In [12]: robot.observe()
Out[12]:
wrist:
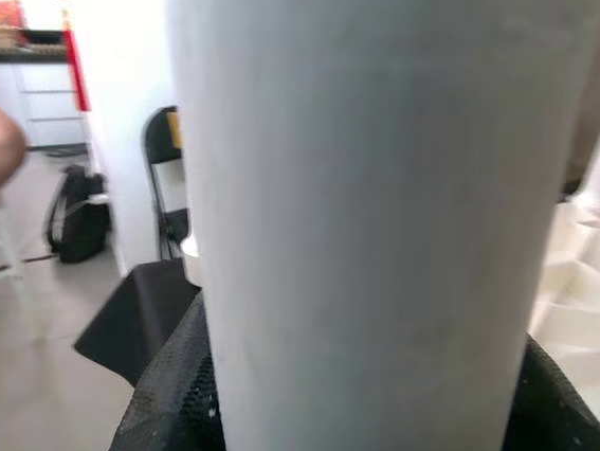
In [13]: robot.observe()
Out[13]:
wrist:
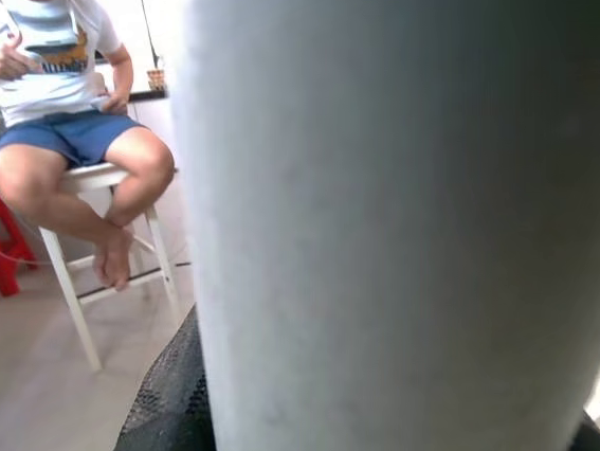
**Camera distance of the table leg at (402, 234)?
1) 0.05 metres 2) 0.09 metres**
1) 0.05 metres

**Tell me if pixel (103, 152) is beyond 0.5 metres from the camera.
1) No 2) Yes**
2) Yes

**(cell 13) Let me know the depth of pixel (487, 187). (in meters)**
0.04 metres

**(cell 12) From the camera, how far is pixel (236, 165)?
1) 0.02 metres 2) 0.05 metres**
2) 0.05 metres

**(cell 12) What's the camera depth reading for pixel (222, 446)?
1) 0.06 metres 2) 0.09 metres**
1) 0.06 metres

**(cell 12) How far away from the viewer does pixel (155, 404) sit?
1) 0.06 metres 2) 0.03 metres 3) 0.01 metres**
1) 0.06 metres

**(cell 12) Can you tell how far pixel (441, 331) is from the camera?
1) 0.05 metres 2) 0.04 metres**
1) 0.05 metres

